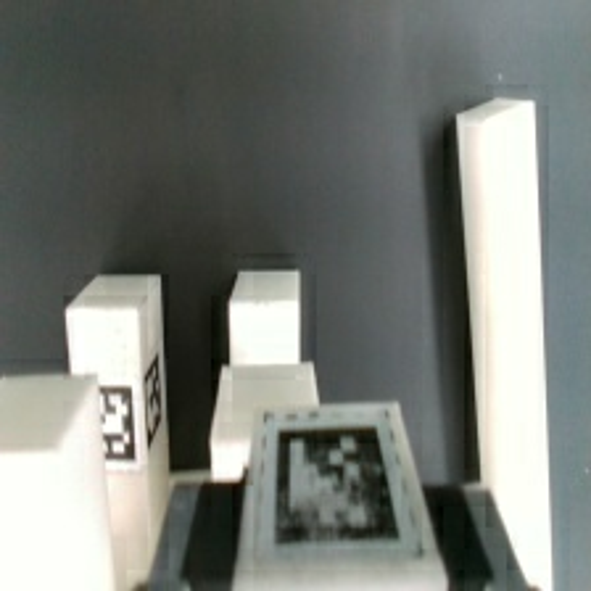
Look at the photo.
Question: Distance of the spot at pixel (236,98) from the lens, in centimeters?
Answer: 19.4 cm.

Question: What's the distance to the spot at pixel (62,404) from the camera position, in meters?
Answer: 0.120 m.

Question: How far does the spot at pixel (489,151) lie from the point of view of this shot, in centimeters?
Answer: 17.6 cm.

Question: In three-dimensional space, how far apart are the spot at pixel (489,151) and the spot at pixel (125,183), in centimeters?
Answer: 16.3 cm.

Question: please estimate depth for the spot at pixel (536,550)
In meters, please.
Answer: 0.209 m.

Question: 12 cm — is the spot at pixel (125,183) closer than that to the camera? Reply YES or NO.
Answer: NO.

